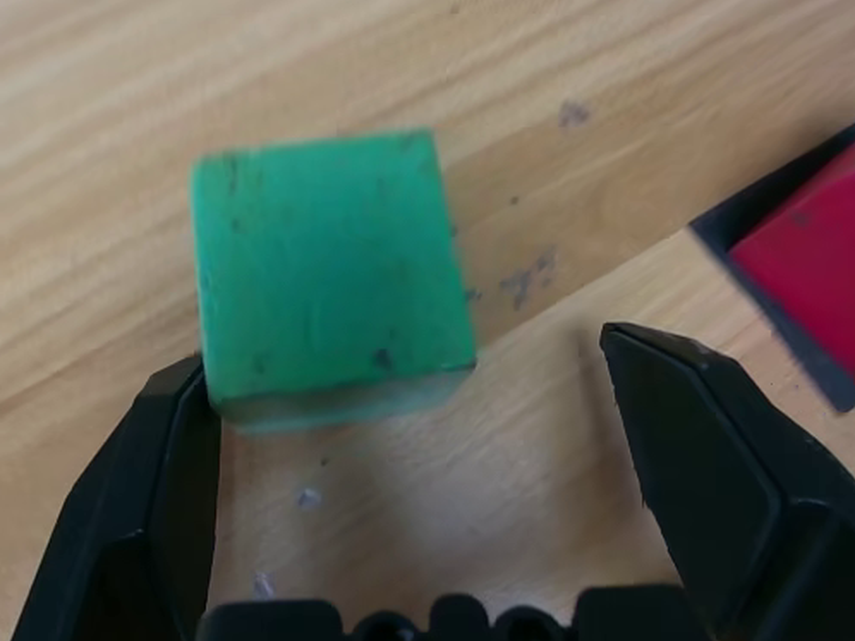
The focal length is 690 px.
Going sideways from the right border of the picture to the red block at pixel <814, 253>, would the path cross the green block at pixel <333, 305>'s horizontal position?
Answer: no
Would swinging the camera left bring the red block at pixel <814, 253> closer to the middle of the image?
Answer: no
